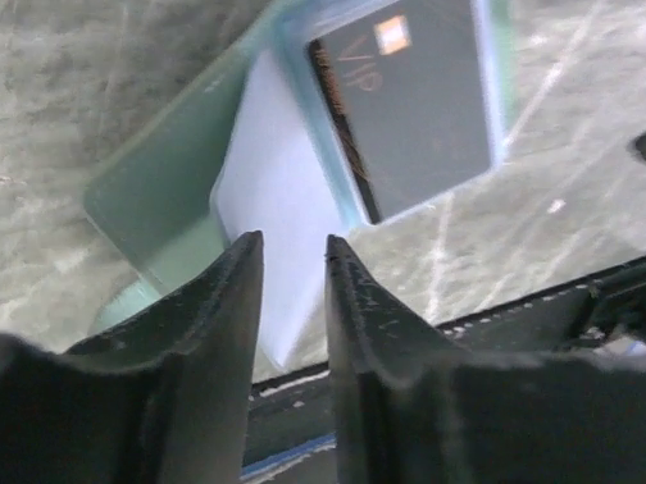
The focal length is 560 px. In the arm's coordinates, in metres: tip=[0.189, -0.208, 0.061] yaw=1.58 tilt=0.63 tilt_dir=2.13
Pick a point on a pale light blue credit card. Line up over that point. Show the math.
Pale light blue credit card: pixel (281, 196)
Spot straight below the gripper: (256, 203)
Error right in the picture ≈ 0.012 m
Error up in the picture ≈ -0.006 m
Picture right, in the arm's axes = (cos(yaw), sin(yaw)) = (cos(1.58), sin(1.58)) = (-0.009, 1.000)
Picture up, in the arm's axes = (-sin(yaw), cos(yaw)) = (-1.000, -0.009)
Move = error right × picture right + error up × picture up = 0.012 × (-0.009, 1.000) + (-0.006) × (-1.000, -0.009) = (0.006, 0.012) m
Goal = tip + move = (0.189, -0.208) + (0.006, 0.012) = (0.195, -0.196) m
Length of the move = √(0.006² + 0.012²) = 0.013 m
Lined up before moving (within 0.02 m)? 0.013 < 0.02, so yes
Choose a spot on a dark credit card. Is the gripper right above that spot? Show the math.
Dark credit card: pixel (422, 94)
Spot straight below the gripper: (256, 203)
Error right in the picture ≈ 0.063 m
Error up in the picture ≈ 0.020 m
Picture right, in the arm's axes = (cos(yaw), sin(yaw)) = (cos(1.58), sin(1.58)) = (-0.009, 1.000)
Picture up, in the arm's axes = (-sin(yaw), cos(yaw)) = (-1.000, -0.009)
Move = error right × picture right + error up × picture up = 0.063 × (-0.009, 1.000) + 0.020 × (-1.000, -0.009) = (-0.021, 0.063) m
Goal = tip + move = (0.189, -0.208) + (-0.021, 0.063) = (0.168, -0.145) m
Length of the move = √((-0.021)² + 0.063²) = 0.066 m
Lined up (within 0.02 m)? 0.066 ≥ 0.02, so no
